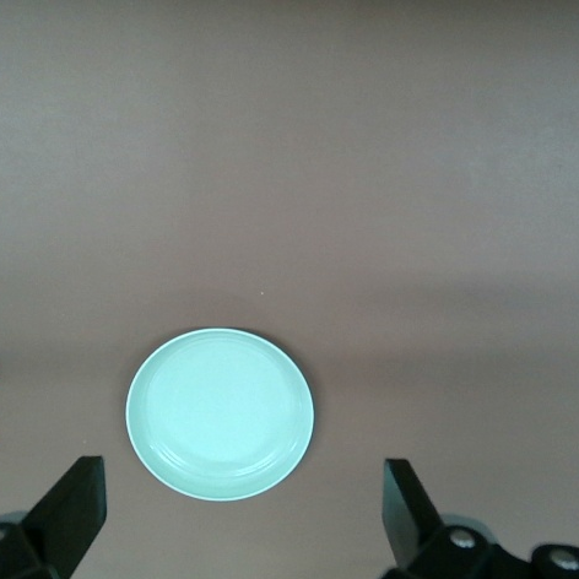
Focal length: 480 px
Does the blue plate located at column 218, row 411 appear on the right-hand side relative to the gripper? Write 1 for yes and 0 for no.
0
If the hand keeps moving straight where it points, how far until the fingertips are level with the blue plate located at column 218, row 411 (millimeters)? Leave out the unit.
350
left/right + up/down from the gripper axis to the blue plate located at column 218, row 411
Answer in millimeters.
left 53, down 108
